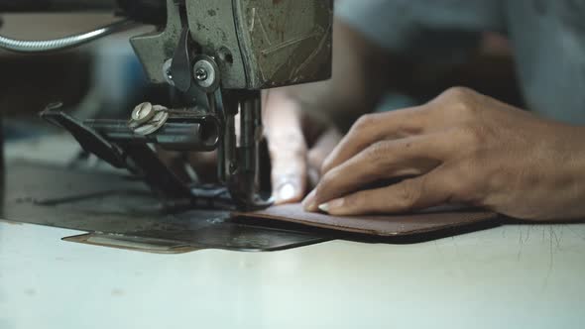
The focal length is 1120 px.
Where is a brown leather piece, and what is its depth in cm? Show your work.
Pixel: (379, 220)
Edge pixels: (236, 214), (494, 218)
Size in the image = √((494 - 236)² + (218 - 214)²) = 258 px
Real size ≈ 16.5 cm
Distance from the camera = focal length · real size / size in the image = 1120 · 16.5 / 258 = 71.6 cm
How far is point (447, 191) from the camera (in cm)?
73.9
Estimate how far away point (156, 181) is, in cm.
79.5
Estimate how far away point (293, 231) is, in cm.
72.3
